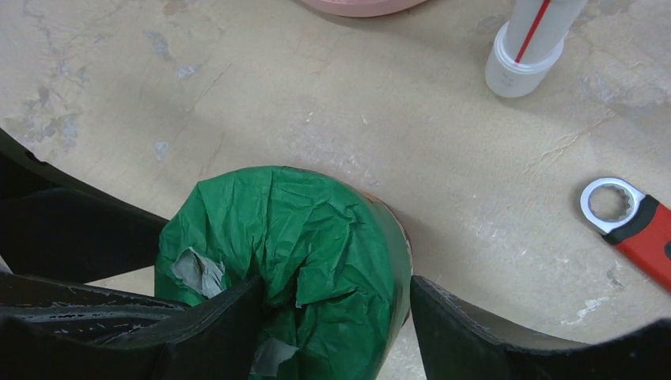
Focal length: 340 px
Work out how far the spot at column 322, row 41 is from the camera's viewpoint. Tell me briefly.
Answer: About 0.263 meters from the camera.
how far between the spot at column 417, row 174 and the spot at column 643, row 75
Tell me briefly.
Answer: About 0.147 meters, straight-line.
Give the depth of the spot at column 464, row 271 relative to the camera. Tell me briefly.
Answer: It's 0.225 meters away.
Depth reading at the spot at column 643, row 75? Tell me briefly.
Answer: The spot at column 643, row 75 sits about 0.206 meters away.
Tell me the distance from the camera to the spot at column 270, row 87. Tell me briefly.
Answer: Looks like 0.272 meters.
Give me the range from the camera to the spot at column 417, row 174. Tell me briefly.
Answer: Depth: 0.237 meters.
